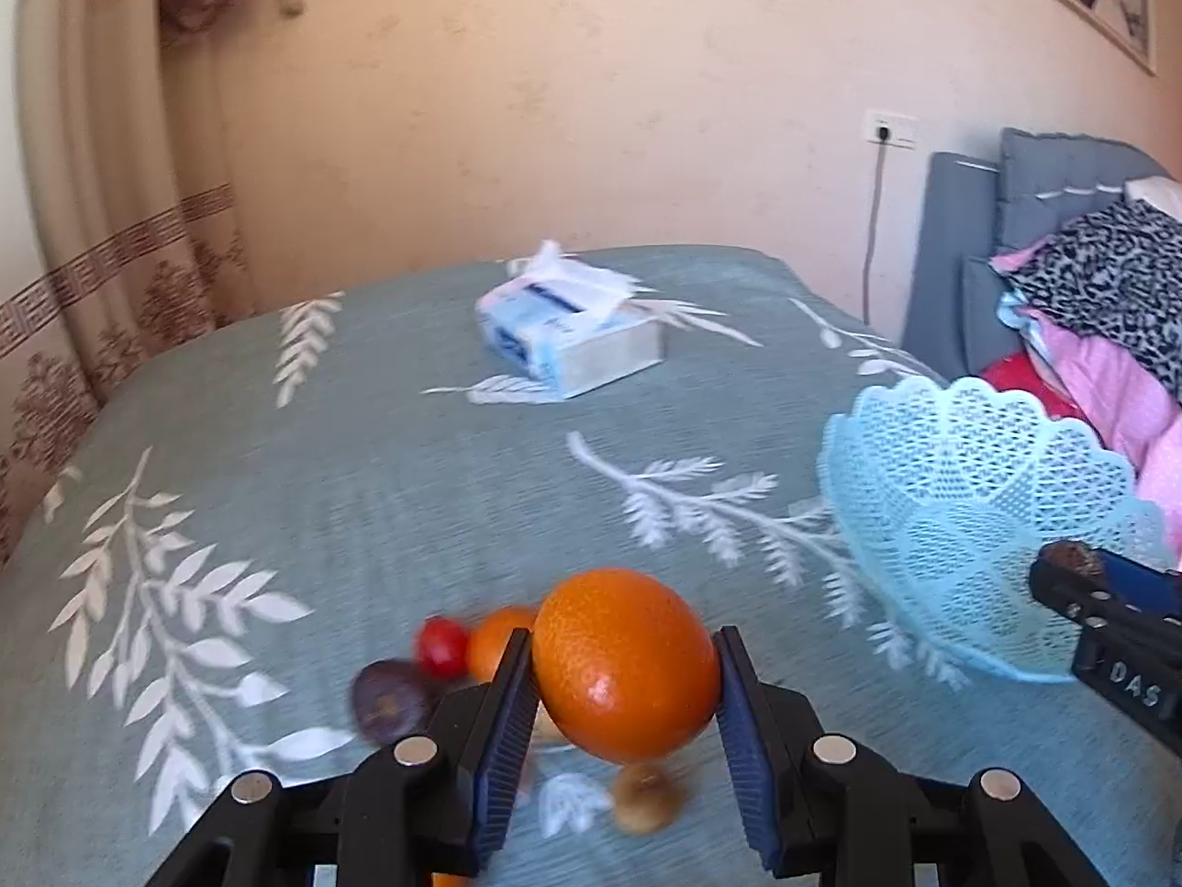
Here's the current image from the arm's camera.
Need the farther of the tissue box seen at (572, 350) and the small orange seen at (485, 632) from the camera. tissue box
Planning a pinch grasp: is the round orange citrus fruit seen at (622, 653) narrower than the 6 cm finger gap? Yes.
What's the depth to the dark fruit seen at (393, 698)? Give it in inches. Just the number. 7.9
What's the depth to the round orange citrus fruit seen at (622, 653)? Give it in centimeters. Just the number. 9.6
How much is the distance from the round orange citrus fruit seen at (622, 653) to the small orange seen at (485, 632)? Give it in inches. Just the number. 5.5
